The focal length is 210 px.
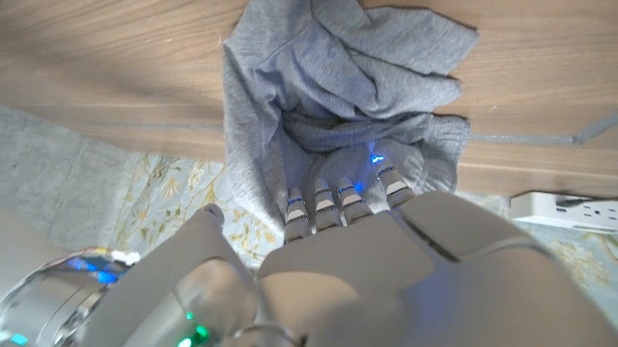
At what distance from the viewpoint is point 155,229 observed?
794mm

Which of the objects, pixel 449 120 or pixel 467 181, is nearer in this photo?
pixel 449 120

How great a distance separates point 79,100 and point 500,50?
0.714 metres

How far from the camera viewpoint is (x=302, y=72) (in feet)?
0.586

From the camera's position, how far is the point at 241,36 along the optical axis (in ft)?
0.561

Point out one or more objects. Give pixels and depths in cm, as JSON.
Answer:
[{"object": "grey shorts", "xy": [337, 87], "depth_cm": 17.8}]

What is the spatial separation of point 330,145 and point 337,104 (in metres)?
0.035

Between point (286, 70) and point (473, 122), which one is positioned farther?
point (473, 122)

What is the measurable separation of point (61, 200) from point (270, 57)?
3.352ft

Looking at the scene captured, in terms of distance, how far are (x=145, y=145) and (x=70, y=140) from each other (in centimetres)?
28.2

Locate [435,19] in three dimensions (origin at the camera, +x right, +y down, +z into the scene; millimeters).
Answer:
(92, -103, 151)

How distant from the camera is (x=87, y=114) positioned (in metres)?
0.546

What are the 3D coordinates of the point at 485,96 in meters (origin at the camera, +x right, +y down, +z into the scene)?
(0.180, -0.075, 0.213)

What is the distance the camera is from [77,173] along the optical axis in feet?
2.598

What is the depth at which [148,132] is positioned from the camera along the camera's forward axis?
1.957 ft

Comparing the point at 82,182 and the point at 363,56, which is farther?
the point at 82,182

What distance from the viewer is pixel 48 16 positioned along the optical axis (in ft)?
0.780

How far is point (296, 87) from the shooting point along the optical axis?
0.612 feet
